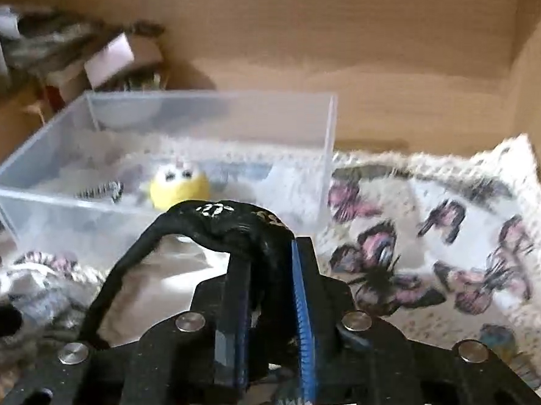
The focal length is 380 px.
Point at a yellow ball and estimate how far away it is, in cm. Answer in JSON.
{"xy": [180, 186], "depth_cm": 27.9}
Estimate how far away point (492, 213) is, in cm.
26.6
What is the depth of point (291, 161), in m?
0.356
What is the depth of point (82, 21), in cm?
42.8
